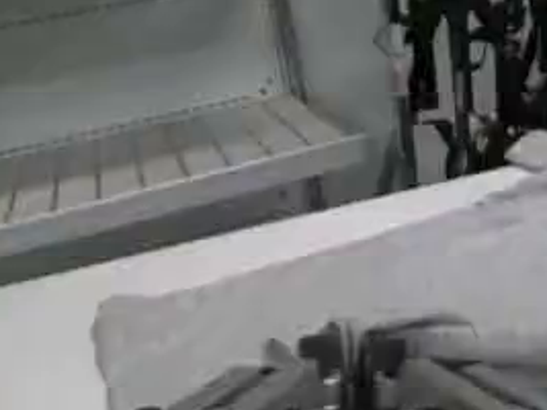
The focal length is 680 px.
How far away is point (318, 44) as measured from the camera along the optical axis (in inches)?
41.13

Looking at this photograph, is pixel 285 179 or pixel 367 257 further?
pixel 285 179

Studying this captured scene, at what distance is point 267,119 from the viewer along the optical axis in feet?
3.70

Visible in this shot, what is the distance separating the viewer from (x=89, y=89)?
47.19 inches

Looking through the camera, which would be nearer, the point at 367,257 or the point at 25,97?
the point at 367,257

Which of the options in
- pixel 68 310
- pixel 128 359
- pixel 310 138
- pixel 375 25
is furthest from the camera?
pixel 310 138

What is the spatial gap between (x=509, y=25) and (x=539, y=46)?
0.21 m

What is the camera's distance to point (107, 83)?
1.20 metres

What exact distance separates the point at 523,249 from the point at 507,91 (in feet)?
2.07

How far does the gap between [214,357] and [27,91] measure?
0.94 meters

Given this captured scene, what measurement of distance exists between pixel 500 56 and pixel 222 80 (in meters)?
0.51

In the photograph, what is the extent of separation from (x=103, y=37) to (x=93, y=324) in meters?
0.84

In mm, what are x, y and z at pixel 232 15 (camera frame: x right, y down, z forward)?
(-73, -343, 1219)

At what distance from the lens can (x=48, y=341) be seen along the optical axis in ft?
1.47

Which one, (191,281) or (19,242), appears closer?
(191,281)

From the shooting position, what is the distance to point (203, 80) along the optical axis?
124.3 cm

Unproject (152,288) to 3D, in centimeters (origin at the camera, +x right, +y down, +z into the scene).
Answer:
(-8.6, 5.9, 49.0)

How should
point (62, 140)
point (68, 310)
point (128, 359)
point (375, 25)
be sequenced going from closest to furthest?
point (128, 359) → point (68, 310) → point (375, 25) → point (62, 140)

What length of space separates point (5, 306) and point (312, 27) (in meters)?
0.69

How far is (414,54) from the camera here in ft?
3.95

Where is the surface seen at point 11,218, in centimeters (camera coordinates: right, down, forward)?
(-33.5, 1.6, 88.5)

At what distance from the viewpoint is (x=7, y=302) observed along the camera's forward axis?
1.674 ft

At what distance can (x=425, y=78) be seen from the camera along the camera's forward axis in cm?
123.4
